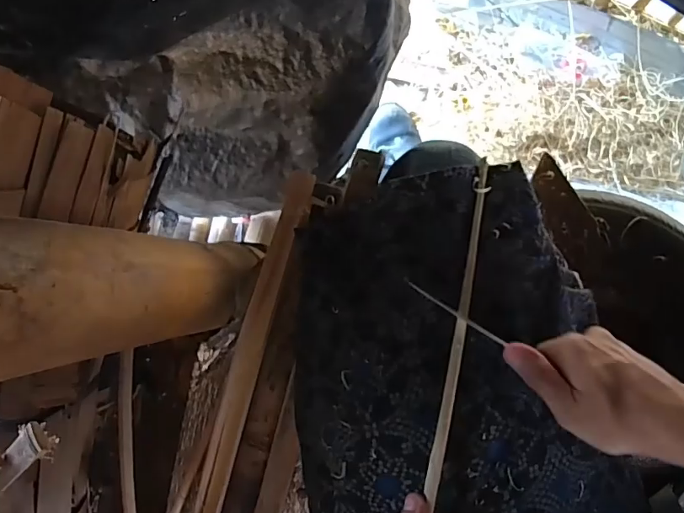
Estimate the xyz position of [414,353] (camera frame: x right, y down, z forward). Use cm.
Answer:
(5.0, 6.8, 35.3)

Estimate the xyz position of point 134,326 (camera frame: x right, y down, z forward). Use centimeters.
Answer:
(-12.9, 4.1, 30.1)

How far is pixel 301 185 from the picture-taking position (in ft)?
1.49

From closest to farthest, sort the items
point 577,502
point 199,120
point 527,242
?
point 577,502, point 527,242, point 199,120

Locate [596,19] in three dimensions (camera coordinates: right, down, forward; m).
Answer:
(0.529, -0.523, 0.936)

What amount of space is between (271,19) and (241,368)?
37.6 centimetres

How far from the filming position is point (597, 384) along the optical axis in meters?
0.28

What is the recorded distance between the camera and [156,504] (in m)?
0.53

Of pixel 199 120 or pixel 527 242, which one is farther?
pixel 199 120

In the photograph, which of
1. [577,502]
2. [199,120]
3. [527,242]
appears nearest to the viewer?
[577,502]

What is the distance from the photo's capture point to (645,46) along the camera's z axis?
2.935ft

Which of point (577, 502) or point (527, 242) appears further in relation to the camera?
point (527, 242)

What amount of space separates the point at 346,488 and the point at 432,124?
81.4 cm

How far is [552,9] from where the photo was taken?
0.95m

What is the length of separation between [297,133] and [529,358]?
0.48 meters

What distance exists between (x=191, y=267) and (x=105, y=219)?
3.46 inches

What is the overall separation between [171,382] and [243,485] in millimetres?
142

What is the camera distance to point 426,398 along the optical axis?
34.0 centimetres

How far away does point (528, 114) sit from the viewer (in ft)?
2.99

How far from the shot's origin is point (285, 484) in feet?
1.54

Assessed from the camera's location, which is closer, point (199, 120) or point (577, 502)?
point (577, 502)

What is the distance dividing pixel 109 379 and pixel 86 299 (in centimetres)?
28.5

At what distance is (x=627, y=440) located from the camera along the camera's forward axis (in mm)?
265
